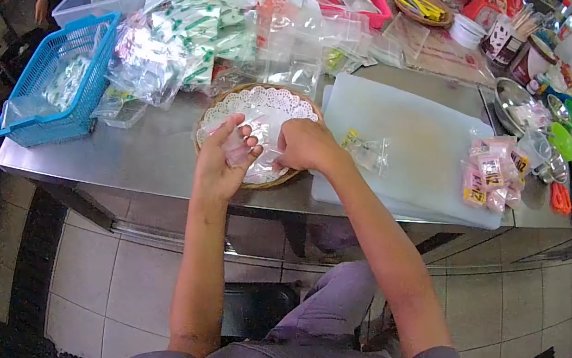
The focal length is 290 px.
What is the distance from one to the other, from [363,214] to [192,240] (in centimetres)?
20.9

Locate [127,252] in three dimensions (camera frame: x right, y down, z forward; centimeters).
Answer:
(-74.4, 35.0, 116.7)

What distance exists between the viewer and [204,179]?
33.4cm

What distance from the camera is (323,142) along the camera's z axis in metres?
0.35

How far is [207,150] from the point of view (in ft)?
1.13

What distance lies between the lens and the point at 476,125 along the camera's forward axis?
45.9 centimetres

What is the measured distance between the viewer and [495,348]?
0.99 metres

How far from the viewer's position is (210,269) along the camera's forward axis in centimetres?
34.3

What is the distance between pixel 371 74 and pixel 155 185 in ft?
1.58

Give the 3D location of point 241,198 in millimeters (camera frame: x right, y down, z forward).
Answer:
(-69, 30, 440)

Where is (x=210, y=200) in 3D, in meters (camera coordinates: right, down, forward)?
(-0.091, 0.026, 0.338)

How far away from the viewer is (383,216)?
1.031 feet

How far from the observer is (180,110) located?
539 mm

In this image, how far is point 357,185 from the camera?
0.33m

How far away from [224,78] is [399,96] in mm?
324

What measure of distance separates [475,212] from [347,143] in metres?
0.24
